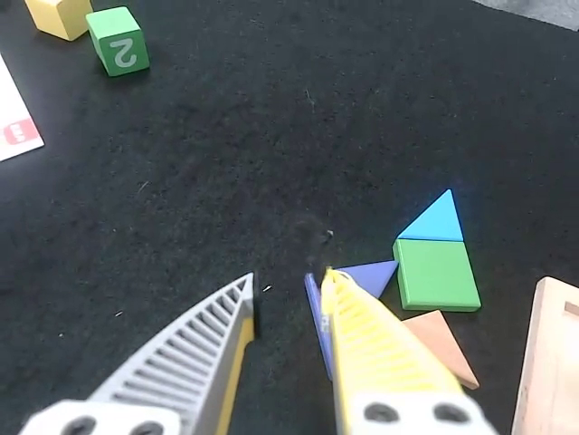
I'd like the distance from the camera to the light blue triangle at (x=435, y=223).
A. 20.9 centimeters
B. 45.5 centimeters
A. 20.9 centimeters
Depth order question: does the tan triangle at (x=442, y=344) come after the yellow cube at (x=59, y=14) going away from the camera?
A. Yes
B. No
B. No
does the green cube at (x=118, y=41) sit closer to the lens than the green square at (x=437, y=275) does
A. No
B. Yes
A. No
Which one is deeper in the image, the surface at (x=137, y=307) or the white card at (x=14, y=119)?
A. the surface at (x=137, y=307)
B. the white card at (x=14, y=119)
B. the white card at (x=14, y=119)
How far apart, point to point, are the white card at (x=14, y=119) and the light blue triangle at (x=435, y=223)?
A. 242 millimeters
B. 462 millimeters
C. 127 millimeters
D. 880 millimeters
A. 242 millimeters
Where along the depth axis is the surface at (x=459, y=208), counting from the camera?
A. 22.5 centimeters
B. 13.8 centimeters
A. 22.5 centimeters
